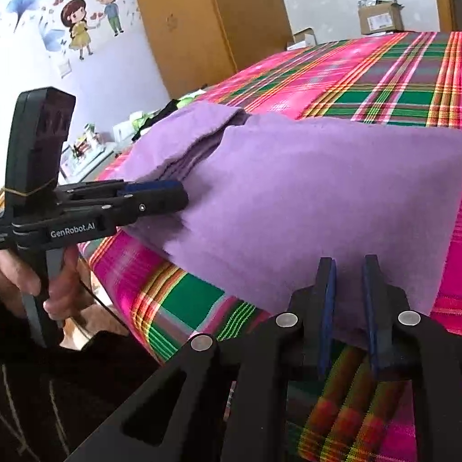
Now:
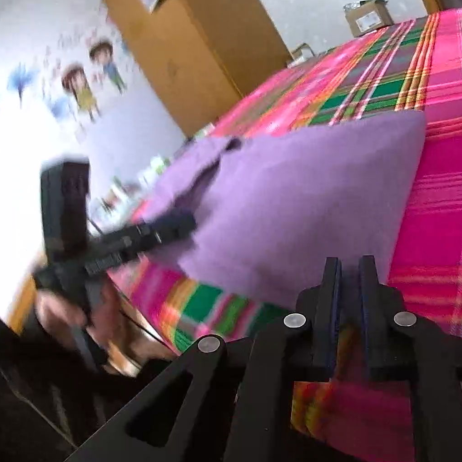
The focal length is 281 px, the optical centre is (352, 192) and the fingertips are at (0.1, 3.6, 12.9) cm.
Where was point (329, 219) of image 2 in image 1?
[367, 230]
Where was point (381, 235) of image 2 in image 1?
[429, 260]
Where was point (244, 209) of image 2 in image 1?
[255, 196]
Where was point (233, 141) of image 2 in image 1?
[238, 113]
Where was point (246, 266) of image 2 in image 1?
[254, 267]
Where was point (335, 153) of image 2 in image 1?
[378, 156]
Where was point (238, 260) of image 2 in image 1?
[245, 258]
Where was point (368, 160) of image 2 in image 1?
[421, 173]
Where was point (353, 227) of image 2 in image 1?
[397, 245]
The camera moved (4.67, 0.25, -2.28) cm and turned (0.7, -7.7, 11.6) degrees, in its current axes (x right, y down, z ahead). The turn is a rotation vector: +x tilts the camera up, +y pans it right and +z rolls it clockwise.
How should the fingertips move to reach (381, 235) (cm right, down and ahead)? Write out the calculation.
Same point in image 1: (429, 260)
Lens distortion: small
Corrected for the turn = (429, 260) rotated by (-0.7, 7.7, -11.6) degrees = (485, 245)
Shift in x = 485 - 381 = 104 px
Pixels from centre = 485 - 352 = 133 px
Depth = (focal length * move right - pixels from centre * move ahead) / shift = (281 * 4.67 - 133 * (-2.28)) / 104 = (1312.27 - (-303.24)) / 104 = 1615.51 / 104 = 15.5 cm
Right of the camera = (x - centre x) * depth / focal length = (381 - 352) * 15.5 / 281 = 1.6 cm
Down from the camera = (y - centre y) * depth / focal length = (235 - 192) * 15.5 / 281 = 2.4 cm
Offset = (right, down, depth) - fingertips = (1.6, 2.4, 15.5) - (0.1, 3.6, 12.9) = (1.5, -1.2, 2.6) cm
Would closing now pinch that exact spot? no
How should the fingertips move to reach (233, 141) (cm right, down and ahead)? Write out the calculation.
Same point in image 1: (238, 113)
Lens distortion: significant, but it mostly cancels in the depth
Corrected for the turn = (238, 113) rotated by (-0.7, 7.7, -11.6) degrees = (268, 140)
Shift in x = 268 - 233 = 35 px
Pixels from centre = 268 - 352 = -84 px
Depth = (focal length * move right - pixels from centre * move ahead) / shift = (281 * 4.67 - (-84) * (-2.28)) / 35 = (1312.27 - 191.52) / 35 = 1120.75 / 35 = 32.0 cm
Right of the camera ~ -14.7 cm
Down from the camera ~ -6.3 cm
Offset = (right, down, depth) - fingertips = (-14.7, -6.3, 32.0) - (0.1, 3.6, 12.9) = (-14.8, -9.9, 19.1) cm
Would closing now pinch that exact spot? no
